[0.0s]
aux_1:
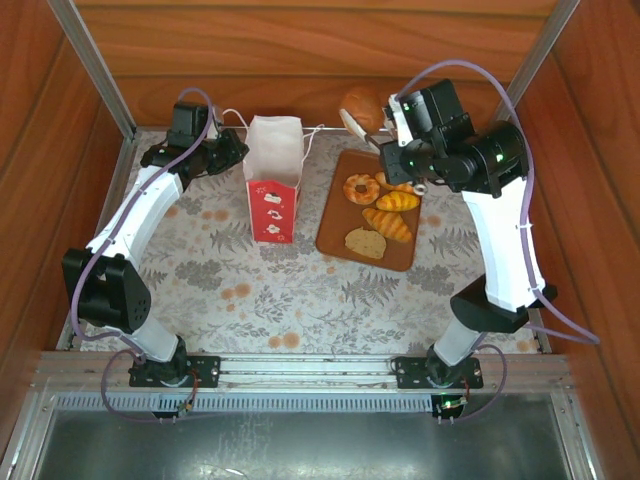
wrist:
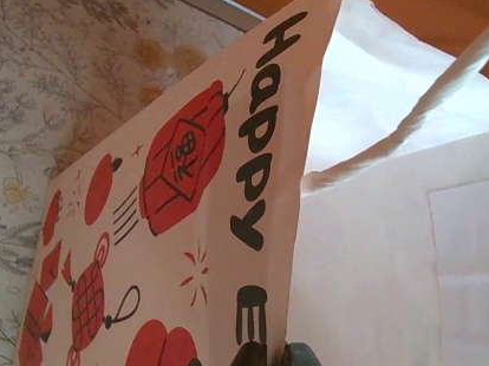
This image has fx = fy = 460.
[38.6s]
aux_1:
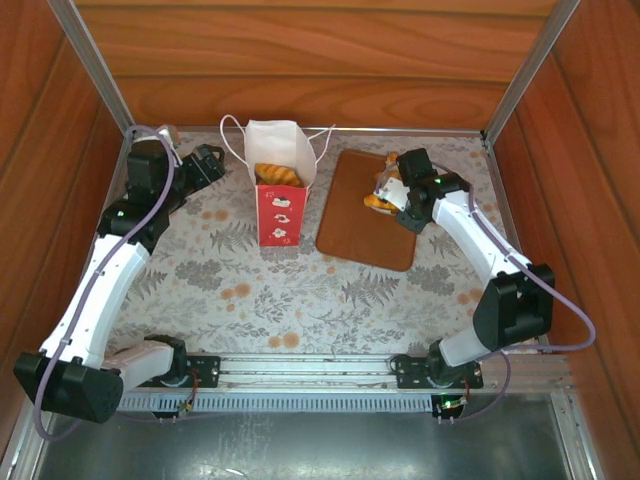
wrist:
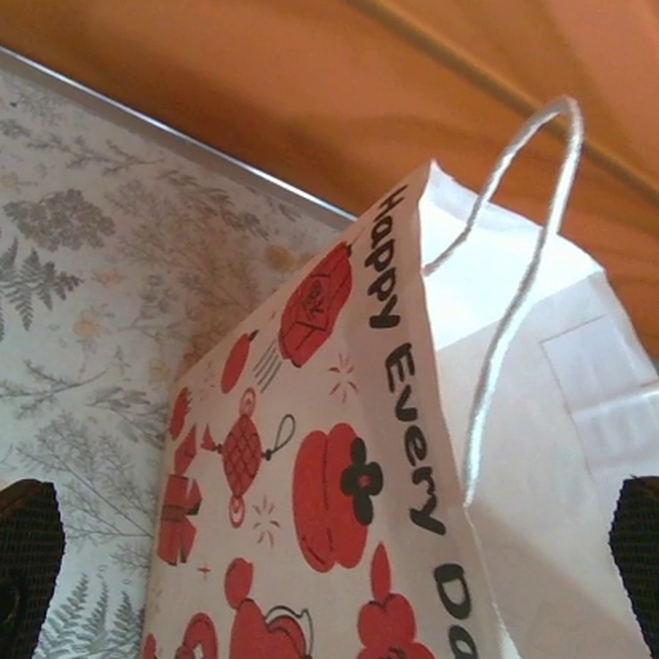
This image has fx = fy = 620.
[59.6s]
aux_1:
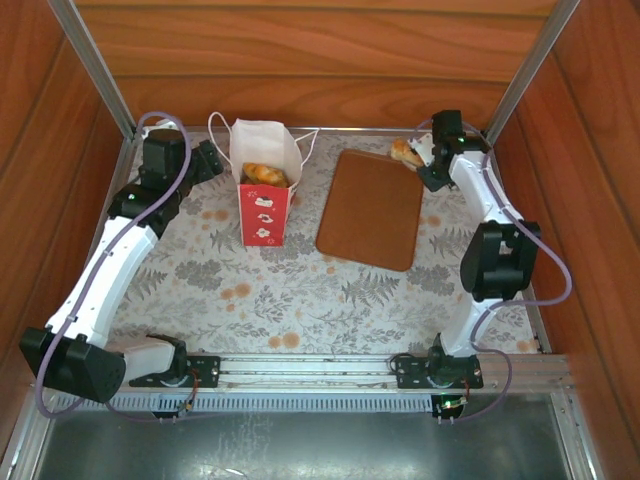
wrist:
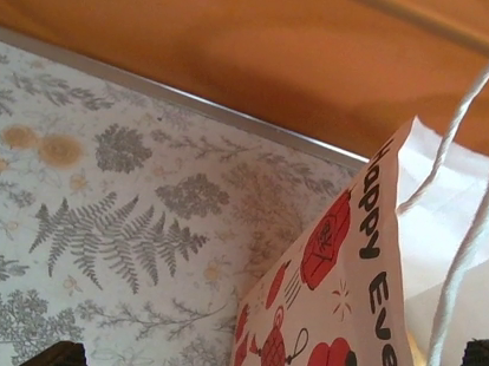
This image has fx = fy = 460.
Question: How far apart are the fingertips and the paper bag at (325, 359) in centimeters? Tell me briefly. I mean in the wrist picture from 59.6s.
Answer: 13.9 centimeters in a straight line.

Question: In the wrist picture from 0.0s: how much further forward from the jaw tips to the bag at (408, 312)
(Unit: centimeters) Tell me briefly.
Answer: Looks like 11.4 centimeters.

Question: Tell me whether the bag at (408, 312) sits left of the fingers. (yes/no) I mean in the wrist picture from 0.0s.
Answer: No.

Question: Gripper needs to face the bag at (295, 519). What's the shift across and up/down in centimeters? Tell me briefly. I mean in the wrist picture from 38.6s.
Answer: Just 1.6 centimeters to the left and 12.3 centimeters down.

